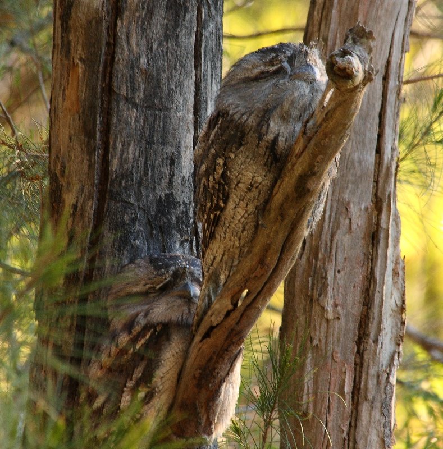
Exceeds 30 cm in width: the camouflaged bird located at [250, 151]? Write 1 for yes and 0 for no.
0
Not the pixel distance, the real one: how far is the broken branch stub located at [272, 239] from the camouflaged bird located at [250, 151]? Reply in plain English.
Roughly 11.9 cm in a straight line.
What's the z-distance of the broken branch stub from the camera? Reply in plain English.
It's about 82.9 cm away.
